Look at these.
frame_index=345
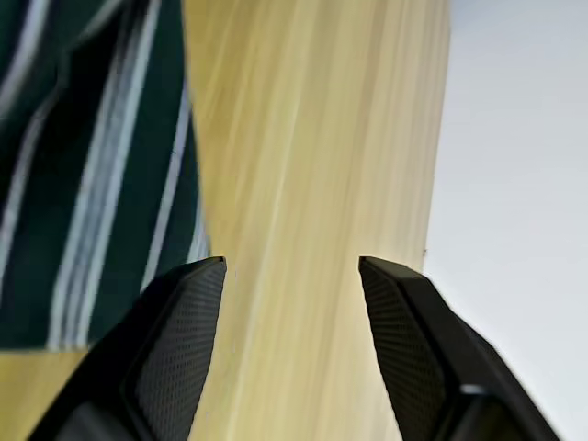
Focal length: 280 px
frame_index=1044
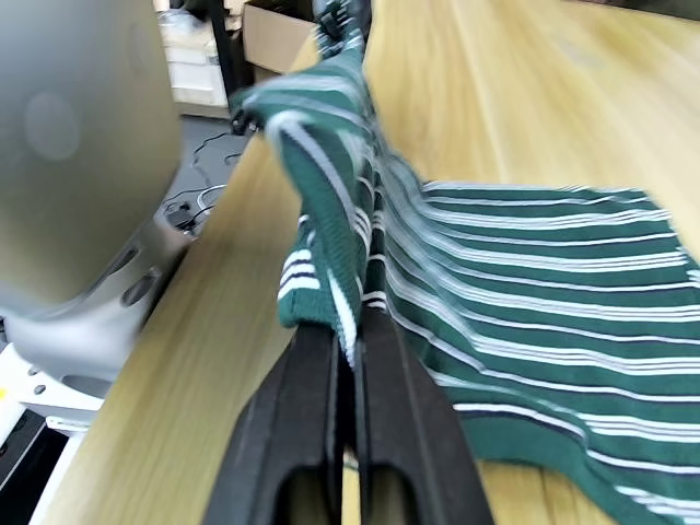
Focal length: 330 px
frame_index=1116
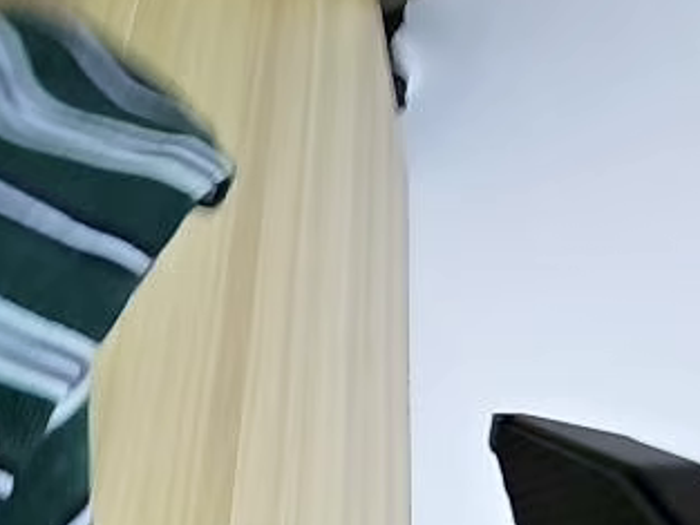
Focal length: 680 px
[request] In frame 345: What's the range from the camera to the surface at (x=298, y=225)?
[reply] About 20.8 cm
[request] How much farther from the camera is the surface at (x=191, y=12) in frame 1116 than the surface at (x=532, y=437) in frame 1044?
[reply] 15.1 cm
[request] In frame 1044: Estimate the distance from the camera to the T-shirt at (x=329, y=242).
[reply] About 8.1 cm
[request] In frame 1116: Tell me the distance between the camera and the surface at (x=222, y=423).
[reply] About 27.0 cm
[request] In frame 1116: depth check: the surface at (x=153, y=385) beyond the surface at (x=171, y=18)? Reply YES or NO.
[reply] NO
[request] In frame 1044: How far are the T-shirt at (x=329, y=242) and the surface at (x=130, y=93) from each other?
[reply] About 12.2 cm
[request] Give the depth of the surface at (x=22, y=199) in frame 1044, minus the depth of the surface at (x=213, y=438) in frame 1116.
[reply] -15.4 cm
